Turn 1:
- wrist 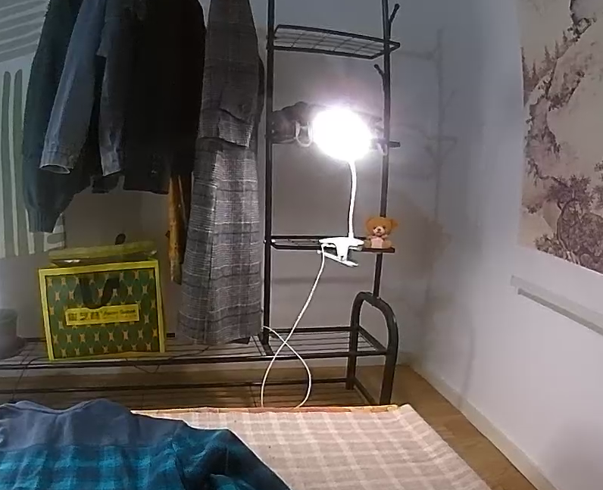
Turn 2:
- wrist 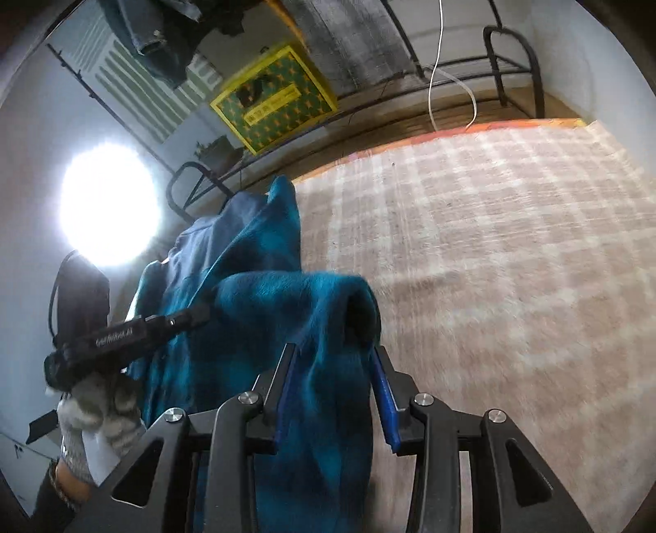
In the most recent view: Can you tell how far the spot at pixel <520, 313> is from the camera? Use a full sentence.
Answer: Relative to the camera, the spot at pixel <520, 313> sits at a depth of 12.1 centimeters.
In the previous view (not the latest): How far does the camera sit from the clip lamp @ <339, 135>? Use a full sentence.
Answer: Seen from the camera, the clip lamp @ <339, 135> lies at a depth of 108.8 centimeters.
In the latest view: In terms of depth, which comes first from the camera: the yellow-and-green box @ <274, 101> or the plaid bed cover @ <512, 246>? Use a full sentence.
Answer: Between the yellow-and-green box @ <274, 101> and the plaid bed cover @ <512, 246>, the one that comes first in depth is the plaid bed cover.
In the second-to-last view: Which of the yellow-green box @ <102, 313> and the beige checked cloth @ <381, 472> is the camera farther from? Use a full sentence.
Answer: Measured from the camera, the farther of the yellow-green box @ <102, 313> and the beige checked cloth @ <381, 472> is the yellow-green box.
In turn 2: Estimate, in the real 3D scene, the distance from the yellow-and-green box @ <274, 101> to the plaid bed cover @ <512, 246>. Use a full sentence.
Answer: The direct distance between the yellow-and-green box @ <274, 101> and the plaid bed cover @ <512, 246> works out to 76.5 centimeters.
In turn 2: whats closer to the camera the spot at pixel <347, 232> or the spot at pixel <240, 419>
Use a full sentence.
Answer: Of the spot at pixel <347, 232> and the spot at pixel <240, 419>, nearest the camera position is the spot at pixel <240, 419>.
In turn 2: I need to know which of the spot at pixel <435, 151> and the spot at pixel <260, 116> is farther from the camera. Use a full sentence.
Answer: Between the spot at pixel <435, 151> and the spot at pixel <260, 116>, the greater distance from the camera belongs to the spot at pixel <260, 116>.
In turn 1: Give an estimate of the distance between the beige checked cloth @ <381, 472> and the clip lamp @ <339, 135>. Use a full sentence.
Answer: As the crow flies, the beige checked cloth @ <381, 472> to the clip lamp @ <339, 135> is 74.7 centimeters.
